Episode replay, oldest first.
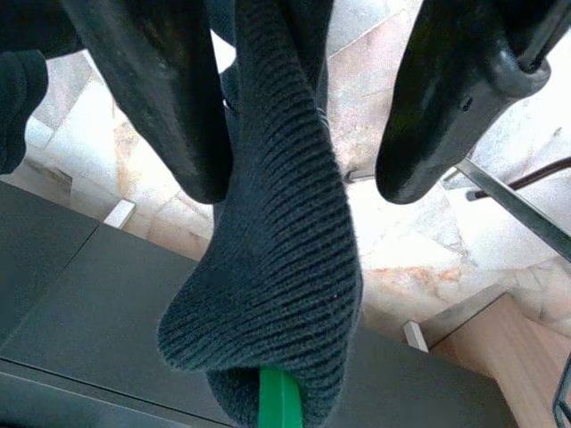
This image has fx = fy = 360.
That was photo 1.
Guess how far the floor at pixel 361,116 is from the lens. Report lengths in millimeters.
Approximately 836 mm

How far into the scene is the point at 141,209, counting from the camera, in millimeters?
Approximately 993 mm

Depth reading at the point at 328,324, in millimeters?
Approximately 59 mm

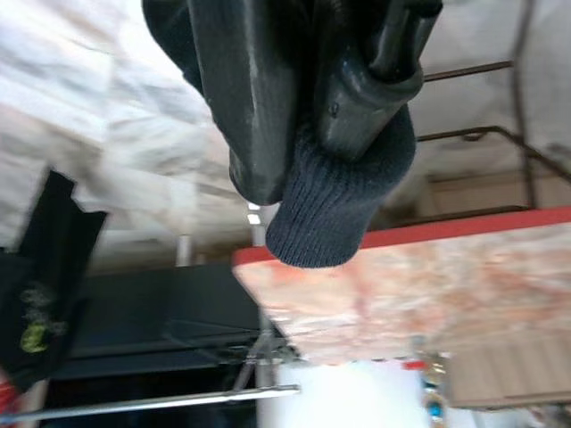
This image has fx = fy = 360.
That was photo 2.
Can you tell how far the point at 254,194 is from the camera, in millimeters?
Approximately 88 mm

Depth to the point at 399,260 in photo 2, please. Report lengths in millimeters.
Approximately 412 mm

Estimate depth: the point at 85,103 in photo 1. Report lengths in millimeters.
Approximately 834 mm

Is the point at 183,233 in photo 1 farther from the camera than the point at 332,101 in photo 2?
Yes

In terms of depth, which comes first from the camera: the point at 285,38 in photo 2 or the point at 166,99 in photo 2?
The point at 285,38 in photo 2

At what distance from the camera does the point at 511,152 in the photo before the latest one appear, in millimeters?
Approximately 868 mm

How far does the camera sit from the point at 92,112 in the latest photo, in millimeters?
Approximately 1081 mm

